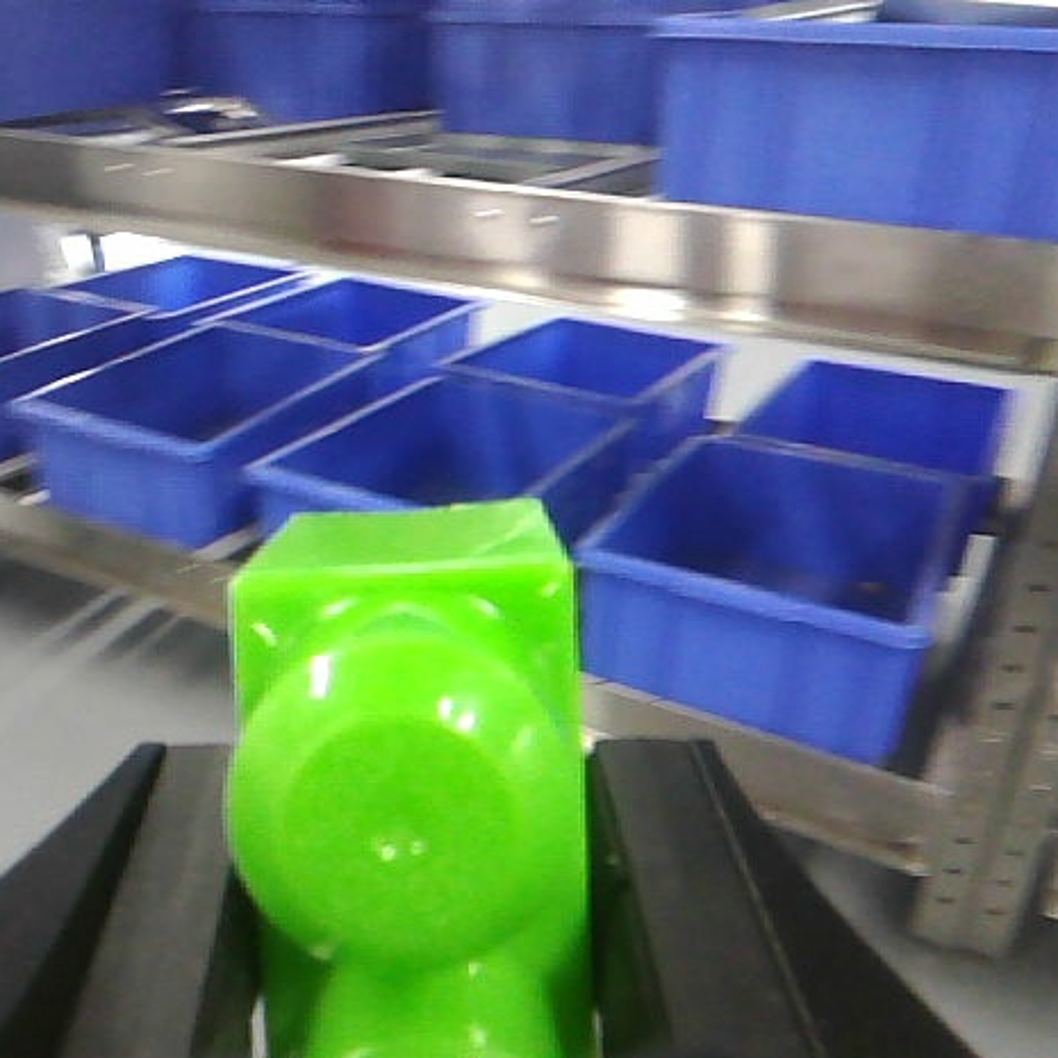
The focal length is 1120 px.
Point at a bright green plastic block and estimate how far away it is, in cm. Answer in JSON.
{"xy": [410, 761], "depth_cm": 9.4}
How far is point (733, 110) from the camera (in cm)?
94.2
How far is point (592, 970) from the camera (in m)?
0.106
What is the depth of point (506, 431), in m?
1.729
